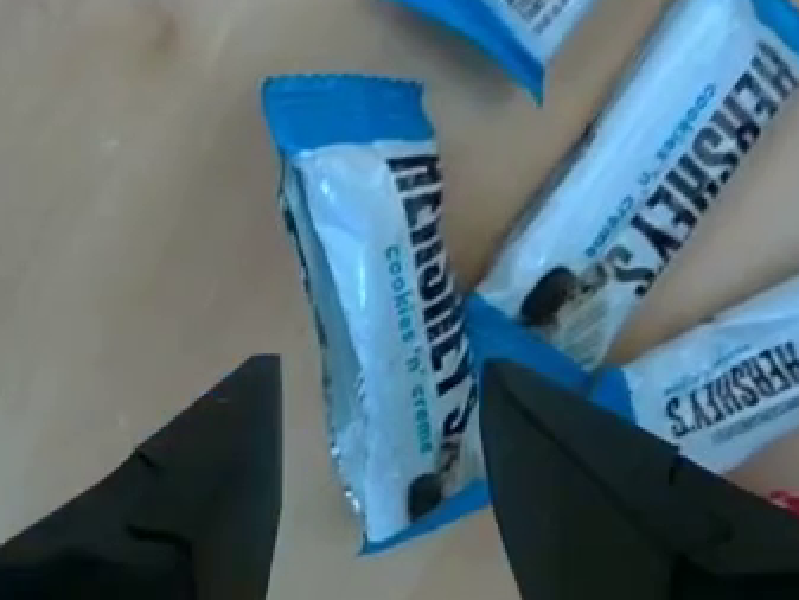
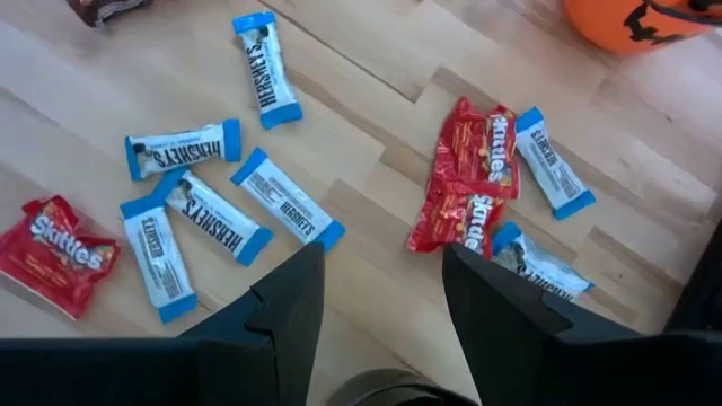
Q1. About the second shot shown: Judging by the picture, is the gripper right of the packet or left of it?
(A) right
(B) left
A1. (A) right

